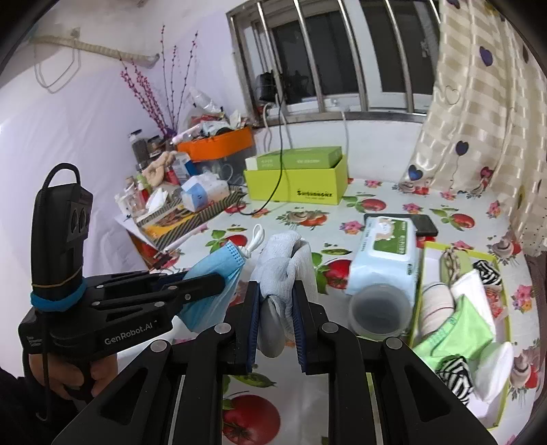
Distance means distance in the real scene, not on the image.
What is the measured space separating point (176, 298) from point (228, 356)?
0.275 feet

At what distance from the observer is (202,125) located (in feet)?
2.145

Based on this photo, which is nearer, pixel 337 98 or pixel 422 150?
pixel 422 150

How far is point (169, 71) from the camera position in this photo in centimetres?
68.6

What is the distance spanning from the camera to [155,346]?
6.3 cm

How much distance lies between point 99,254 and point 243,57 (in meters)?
1.186

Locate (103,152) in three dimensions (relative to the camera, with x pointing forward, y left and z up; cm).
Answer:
(76.8, 87.6, 41.4)

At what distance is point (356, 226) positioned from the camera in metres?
0.417

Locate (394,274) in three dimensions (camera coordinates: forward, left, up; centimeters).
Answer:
(22.4, -15.0, -5.1)

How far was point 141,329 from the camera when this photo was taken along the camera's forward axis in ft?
0.312

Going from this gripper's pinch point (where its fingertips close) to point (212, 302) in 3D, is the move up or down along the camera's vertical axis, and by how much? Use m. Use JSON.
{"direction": "down", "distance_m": 0.024}

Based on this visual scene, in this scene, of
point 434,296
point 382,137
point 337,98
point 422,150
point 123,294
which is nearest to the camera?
point 123,294

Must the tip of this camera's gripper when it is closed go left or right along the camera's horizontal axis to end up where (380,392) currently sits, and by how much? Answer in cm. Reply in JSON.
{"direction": "right", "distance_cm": 3.8}

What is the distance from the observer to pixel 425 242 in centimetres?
27.7

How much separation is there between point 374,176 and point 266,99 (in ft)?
1.512

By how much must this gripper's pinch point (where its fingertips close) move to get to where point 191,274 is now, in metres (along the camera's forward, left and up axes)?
(0.041, 0.072, 0.001)

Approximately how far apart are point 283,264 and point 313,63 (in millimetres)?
657

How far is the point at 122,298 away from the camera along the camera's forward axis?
0.369 ft

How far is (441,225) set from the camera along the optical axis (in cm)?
35.4

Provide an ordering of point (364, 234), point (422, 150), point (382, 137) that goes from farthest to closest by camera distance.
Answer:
point (382, 137), point (422, 150), point (364, 234)

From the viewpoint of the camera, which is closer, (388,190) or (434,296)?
(434,296)

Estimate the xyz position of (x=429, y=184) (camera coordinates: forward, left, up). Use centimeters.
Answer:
(46.9, -44.8, 13.9)

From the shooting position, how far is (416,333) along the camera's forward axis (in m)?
0.181

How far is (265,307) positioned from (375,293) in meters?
0.157

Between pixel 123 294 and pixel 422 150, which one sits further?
pixel 422 150

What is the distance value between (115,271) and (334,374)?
1.302m

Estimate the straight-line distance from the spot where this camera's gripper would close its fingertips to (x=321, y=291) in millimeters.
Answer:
191
